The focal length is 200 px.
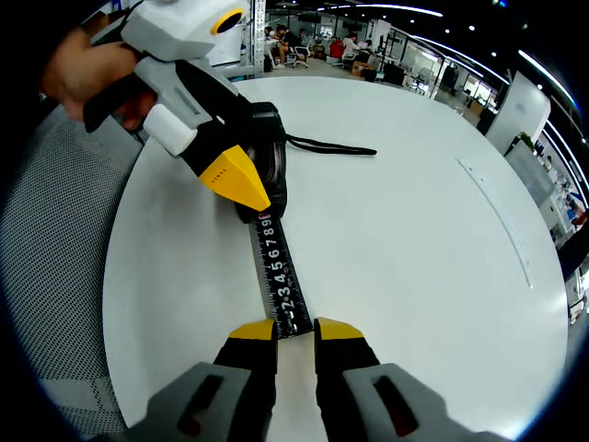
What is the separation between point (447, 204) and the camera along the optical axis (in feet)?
0.65

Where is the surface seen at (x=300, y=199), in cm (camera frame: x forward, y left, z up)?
(18.3, -0.3, 2.7)

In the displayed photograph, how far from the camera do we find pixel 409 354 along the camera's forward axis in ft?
0.36

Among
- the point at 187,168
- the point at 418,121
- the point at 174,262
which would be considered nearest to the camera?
the point at 174,262

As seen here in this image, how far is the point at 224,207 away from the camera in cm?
17.3

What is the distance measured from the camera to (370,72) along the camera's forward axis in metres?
2.84

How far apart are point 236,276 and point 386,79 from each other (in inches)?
195.41

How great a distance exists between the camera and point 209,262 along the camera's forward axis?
0.469 ft

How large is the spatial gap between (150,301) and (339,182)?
0.21 metres

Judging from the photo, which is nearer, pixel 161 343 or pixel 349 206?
pixel 161 343

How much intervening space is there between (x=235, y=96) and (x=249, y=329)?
186 mm

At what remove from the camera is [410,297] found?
5.32 inches

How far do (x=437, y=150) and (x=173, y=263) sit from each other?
1.422 ft

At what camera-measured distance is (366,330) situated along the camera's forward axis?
12.2cm

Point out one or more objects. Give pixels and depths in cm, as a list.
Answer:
- blade [279,282]: 12.8 cm

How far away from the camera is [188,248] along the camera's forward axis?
14.8 cm

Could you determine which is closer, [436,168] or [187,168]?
[187,168]

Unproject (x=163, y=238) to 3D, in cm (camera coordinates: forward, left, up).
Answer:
(15.1, 12.5, -0.9)
